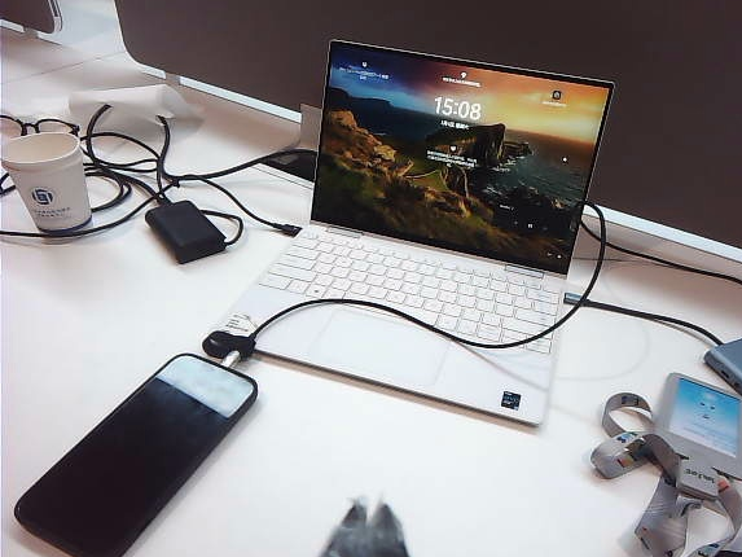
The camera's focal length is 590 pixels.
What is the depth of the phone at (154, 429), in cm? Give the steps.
Actual size ≈ 16.5 cm
Edge pixels: (54, 546), (212, 362)
Size in the image = √((212 − 54)² + (546 − 362)²) = 243 px
Distance from the camera = focal length × actual size ÷ size in the image = 590 × 16.5 ÷ 243 = 40.1 cm
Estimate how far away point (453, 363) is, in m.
0.509
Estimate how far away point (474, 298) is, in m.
0.582
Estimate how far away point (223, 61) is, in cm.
91.6
